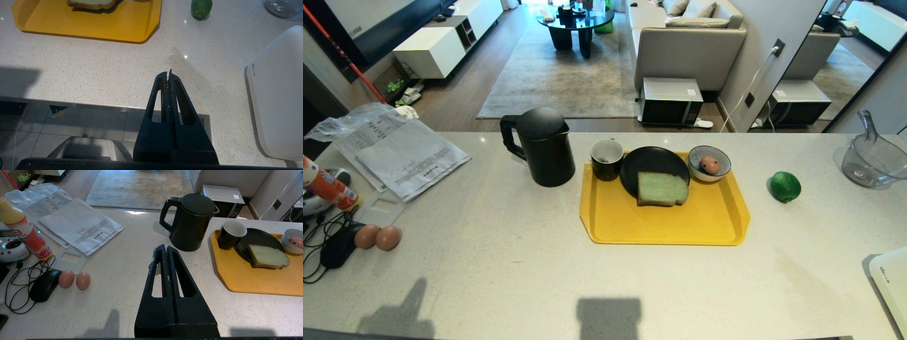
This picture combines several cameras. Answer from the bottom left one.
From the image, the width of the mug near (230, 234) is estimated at 12.0 cm.
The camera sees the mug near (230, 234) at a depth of 57.6 cm.
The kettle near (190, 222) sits 52.5 cm from the camera.
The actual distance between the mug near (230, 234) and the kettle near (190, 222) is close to 17.8 cm.
